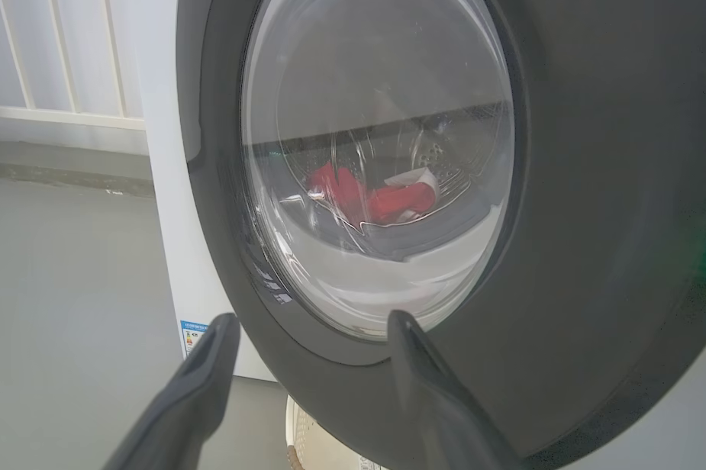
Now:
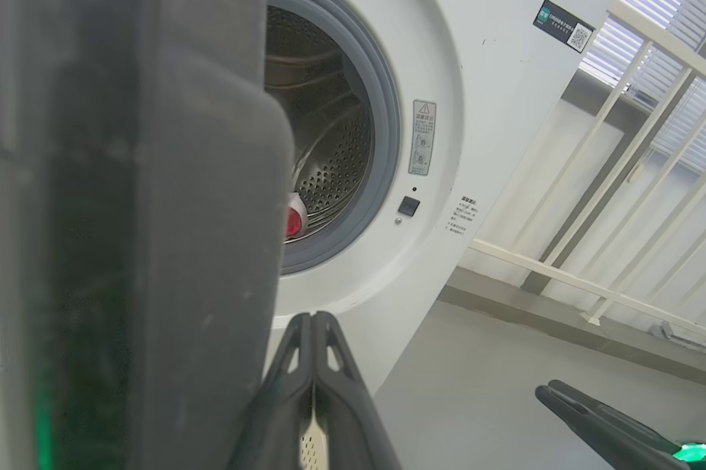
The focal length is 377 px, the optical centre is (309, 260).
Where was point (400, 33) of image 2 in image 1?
out of view
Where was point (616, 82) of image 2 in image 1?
out of view
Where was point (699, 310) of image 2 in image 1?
out of view
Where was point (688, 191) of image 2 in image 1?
out of view
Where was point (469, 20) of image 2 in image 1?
out of view
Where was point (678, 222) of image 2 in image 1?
out of view
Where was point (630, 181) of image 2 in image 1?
out of view
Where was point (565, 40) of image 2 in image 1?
out of view
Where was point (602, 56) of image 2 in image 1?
out of view
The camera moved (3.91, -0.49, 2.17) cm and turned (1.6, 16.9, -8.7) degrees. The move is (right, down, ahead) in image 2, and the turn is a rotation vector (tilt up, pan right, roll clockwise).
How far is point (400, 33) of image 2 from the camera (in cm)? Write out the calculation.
In image 1: out of view, so can't triangulate
Depth ~ 37.7 cm
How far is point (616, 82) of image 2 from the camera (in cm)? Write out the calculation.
In image 1: out of view, so can't triangulate
Depth ~ 107.1 cm
